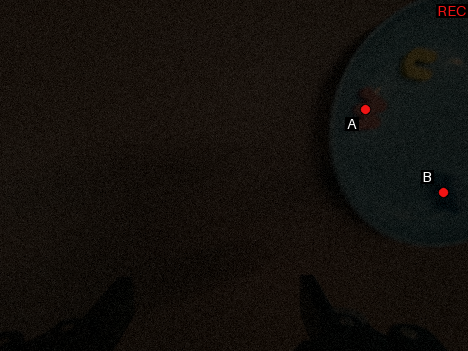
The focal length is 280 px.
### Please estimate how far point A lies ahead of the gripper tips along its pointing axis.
It's 7.5 centimetres.

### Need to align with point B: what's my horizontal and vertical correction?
Adjust 19.2 centimetres to the right and 3.6 centimetres up.

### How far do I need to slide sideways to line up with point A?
Roughly 11.7 centimetres to the right.

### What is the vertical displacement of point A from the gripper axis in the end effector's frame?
It's 10.6 centimetres up.

